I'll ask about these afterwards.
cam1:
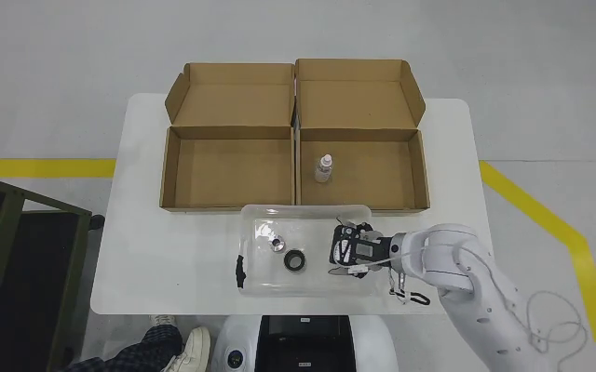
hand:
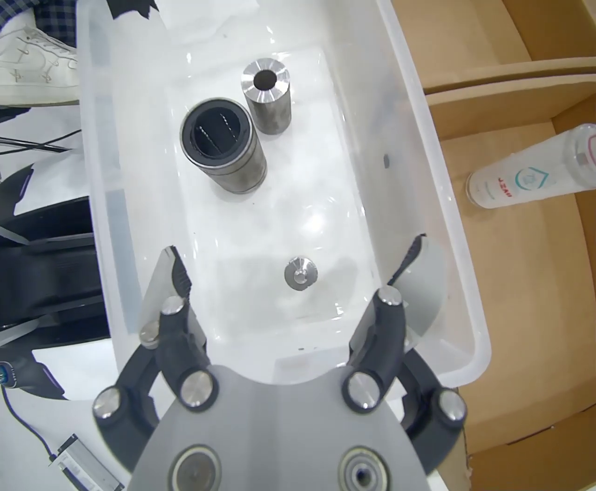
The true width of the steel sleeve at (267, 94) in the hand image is 1.4 inches.
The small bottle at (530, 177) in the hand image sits 5.6 inches from the camera.
